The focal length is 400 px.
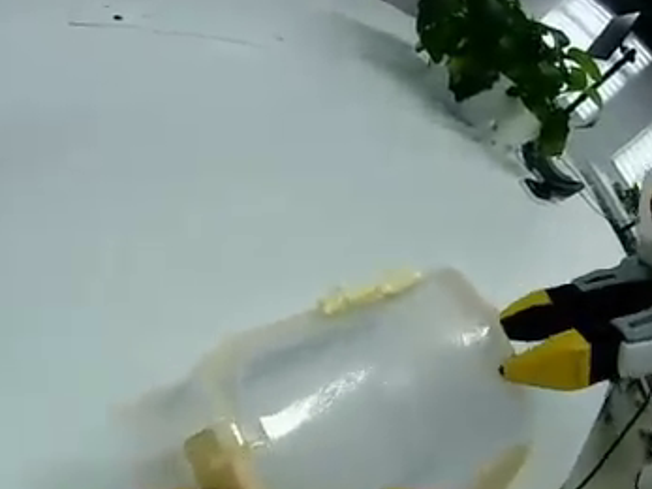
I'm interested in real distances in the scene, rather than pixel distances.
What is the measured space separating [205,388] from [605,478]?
2905mm

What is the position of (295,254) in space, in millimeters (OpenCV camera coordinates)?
(-19, 7, 256)

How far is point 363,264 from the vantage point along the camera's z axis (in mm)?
288

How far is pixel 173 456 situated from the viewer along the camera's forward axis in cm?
14.8

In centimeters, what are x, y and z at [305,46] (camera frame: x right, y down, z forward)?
(-2.4, -26.1, 47.5)

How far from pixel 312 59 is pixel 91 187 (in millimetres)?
345

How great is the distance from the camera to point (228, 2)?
454 millimetres

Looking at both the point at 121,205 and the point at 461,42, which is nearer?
the point at 121,205

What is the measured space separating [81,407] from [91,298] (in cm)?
5.4

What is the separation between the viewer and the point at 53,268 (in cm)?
16.4

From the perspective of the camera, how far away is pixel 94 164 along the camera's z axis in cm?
21.1

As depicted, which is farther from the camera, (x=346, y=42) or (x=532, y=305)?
(x=346, y=42)

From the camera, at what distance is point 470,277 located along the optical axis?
36.5 cm

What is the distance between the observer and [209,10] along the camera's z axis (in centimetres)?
41.3

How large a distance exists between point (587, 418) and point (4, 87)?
2.172 feet

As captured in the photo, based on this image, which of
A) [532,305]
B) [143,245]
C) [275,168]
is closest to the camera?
[143,245]

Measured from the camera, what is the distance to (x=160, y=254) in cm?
20.3

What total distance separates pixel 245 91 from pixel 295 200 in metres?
0.130

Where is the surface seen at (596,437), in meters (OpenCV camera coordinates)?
(1.793, 1.150, 1.922)

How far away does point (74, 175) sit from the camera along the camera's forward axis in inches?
7.83

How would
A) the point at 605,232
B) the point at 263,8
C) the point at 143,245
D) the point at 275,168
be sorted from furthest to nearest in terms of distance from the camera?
the point at 605,232, the point at 263,8, the point at 275,168, the point at 143,245

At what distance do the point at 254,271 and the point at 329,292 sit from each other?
0.052 meters

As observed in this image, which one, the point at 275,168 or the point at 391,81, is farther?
the point at 391,81
